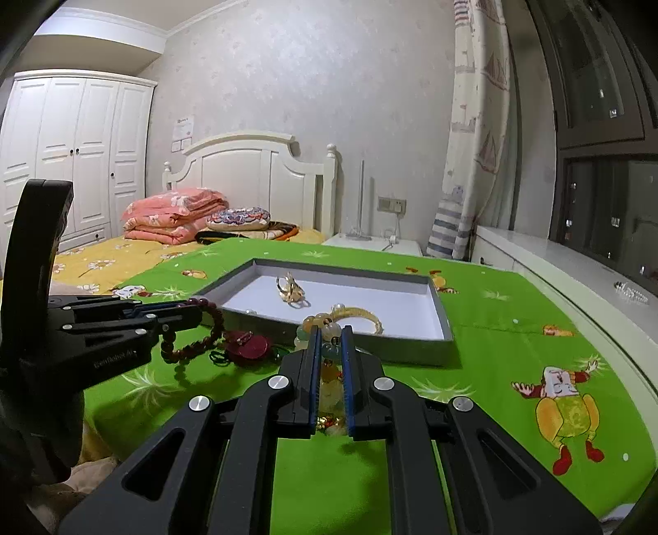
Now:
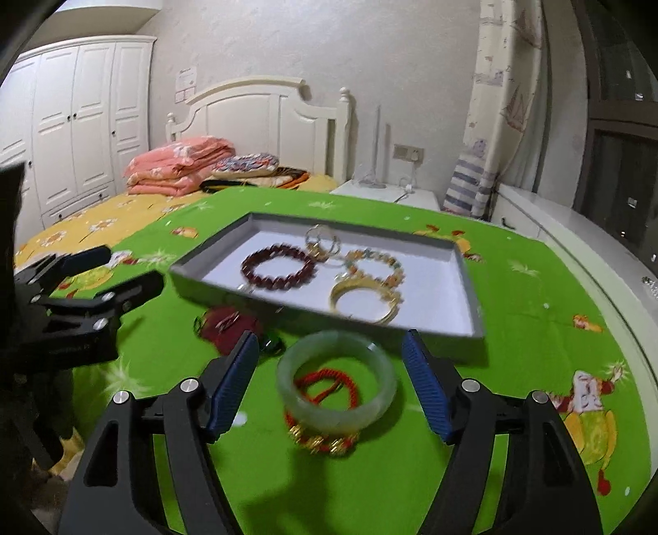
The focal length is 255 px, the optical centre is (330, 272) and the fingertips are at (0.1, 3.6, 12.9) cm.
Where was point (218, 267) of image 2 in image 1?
[232, 299]
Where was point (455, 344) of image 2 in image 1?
[428, 349]
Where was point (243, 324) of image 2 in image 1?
[257, 341]
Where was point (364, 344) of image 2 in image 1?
[356, 349]
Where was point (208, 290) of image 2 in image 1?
[229, 314]
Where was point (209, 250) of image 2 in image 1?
[223, 286]
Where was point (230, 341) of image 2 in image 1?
[249, 352]
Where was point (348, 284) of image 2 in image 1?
[341, 313]
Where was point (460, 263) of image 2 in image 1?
[433, 292]
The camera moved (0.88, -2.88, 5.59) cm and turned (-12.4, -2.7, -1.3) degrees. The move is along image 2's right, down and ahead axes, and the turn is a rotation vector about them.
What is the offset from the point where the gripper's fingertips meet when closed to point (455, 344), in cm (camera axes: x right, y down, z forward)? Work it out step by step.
Match in image 1: (428, 349)
Lens distortion: noticeable, but triangulation still works here
Corrected for the turn = (428, 349) rotated by (12.4, 2.7, 1.3) degrees = (437, 295)
Disparity in y = 295 - 344 = -49 px
Pixels from centre = 295 - 272 = 23 px
Depth = (focal length * move down - pixels from centre * move ahead) / disparity = (255 * (-2.88) - 23 * 5.59) / (-49) = (-734.4 - 128.57) / (-49) = -862.97 / (-49) = 17.6 cm
Right of the camera: about 9.7 cm
Down from the camera: about 5.7 cm
Offset = (right, down, depth) - fingertips = (9.7, 5.7, 17.6) - (0.1, 3.6, 12.9) = (9.6, 2.1, 4.7) cm
Between the fingers? no
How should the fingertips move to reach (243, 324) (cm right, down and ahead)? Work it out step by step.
Match in image 1: (257, 341)
Lens distortion: small
Corrected for the turn = (257, 341) rotated by (12.4, 2.7, 1.3) degrees = (271, 282)
Disparity in y = 282 - 324 = -42 px
Pixels from centre = 282 - 272 = 10 px
Depth = (focal length * move down - pixels from centre * move ahead) / disparity = (255 * (-2.88) - 10 * 5.59) / (-42) = (-734.4 - 55.9) / (-42) = -790.3 / (-42) = 18.8 cm
Right of the camera: about -6.8 cm
Down from the camera: about 4.1 cm
Offset = (right, down, depth) - fingertips = (-6.8, 4.1, 18.8) - (0.1, 3.6, 12.9) = (-6.9, 0.5, 5.9) cm
Between the fingers? no
